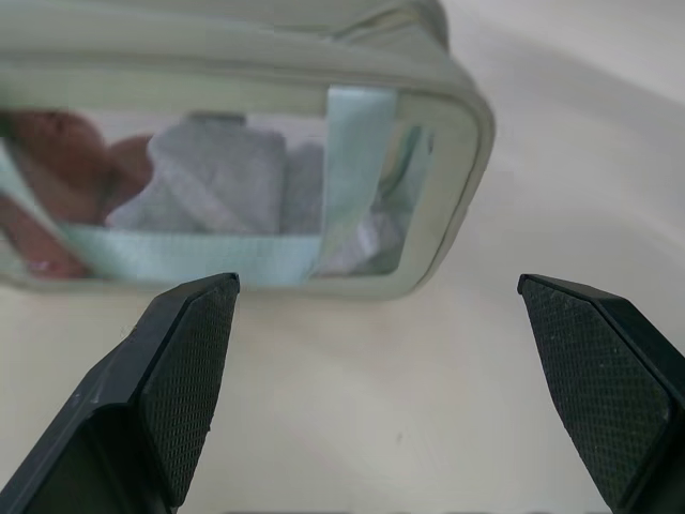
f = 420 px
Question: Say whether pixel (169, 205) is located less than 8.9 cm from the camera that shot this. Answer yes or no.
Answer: No.

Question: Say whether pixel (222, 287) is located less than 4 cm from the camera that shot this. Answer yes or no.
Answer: No.

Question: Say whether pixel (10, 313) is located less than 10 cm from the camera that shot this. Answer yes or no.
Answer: No.

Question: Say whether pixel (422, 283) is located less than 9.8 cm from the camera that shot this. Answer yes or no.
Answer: No.

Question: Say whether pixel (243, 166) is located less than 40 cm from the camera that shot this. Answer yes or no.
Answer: Yes.

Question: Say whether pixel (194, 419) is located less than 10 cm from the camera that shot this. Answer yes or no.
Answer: Yes.

